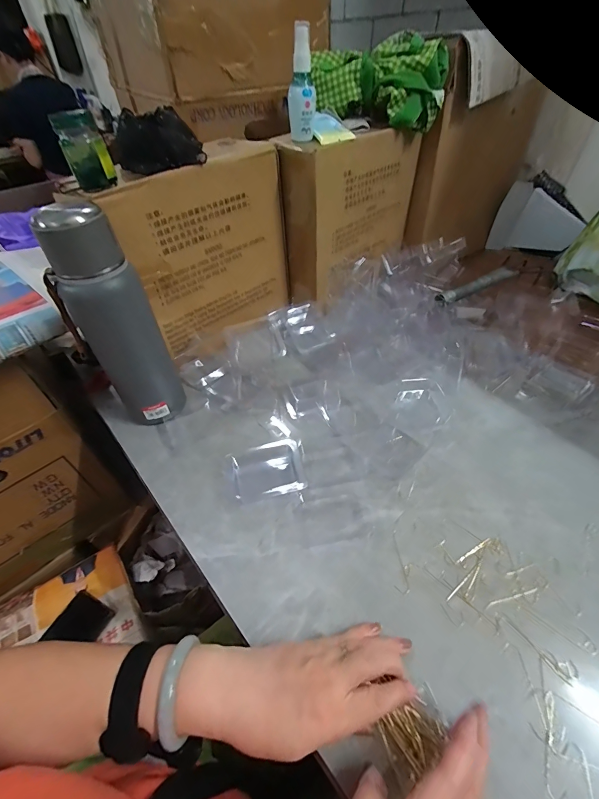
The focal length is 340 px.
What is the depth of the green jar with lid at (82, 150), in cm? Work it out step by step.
Opposite edges: (68, 111), (102, 190)
True size ≈ 9.3 cm
Size in pixels = √((102 − 68)² + (190 − 111)²) = 86 px
Distance from the camera = focal length × true size / size in pixels = 340 × 9.3 / 86 = 36.8 cm
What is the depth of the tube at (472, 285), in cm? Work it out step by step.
Opposite edges: (437, 302), (513, 270)
True size ≈ 14.7 cm
Size in pixels = √((513 − 437)² + (302 − 270)²) = 82 px
Distance from the camera = focal length × true size / size in pixels = 340 × 14.7 / 82 = 61.0 cm
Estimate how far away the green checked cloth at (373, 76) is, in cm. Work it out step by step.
Opposite edges: (311, 75), (448, 75)
True size ≈ 21.9 cm
Size in pixels = 448 − 311 = 137 px
Distance from the camera = focal length × true size / size in pixels = 340 × 21.9 / 137 = 54.4 cm
